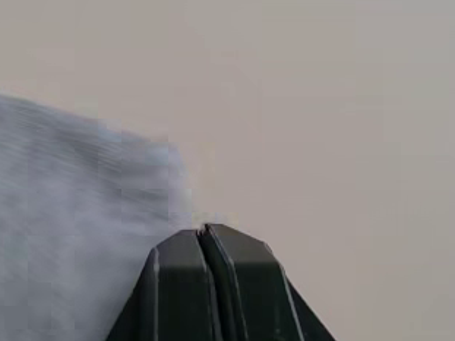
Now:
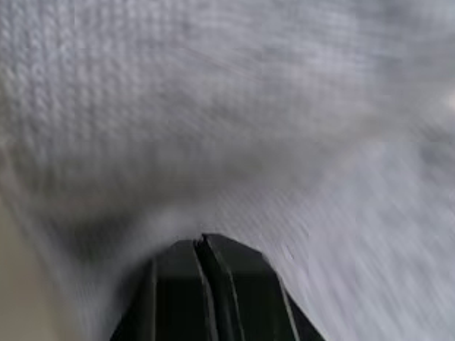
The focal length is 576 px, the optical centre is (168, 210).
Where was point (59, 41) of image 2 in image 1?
moved
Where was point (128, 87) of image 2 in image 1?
moved
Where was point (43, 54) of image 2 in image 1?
moved
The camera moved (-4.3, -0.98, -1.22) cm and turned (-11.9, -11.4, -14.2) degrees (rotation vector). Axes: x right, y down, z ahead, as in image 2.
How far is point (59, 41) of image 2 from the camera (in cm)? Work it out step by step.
Same point in image 1: it moved, so can't triangulate
Depth ≈ 6.0 cm
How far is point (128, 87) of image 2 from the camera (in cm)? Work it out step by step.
Same point in image 1: it moved, so can't triangulate
Depth ≈ 6.3 cm
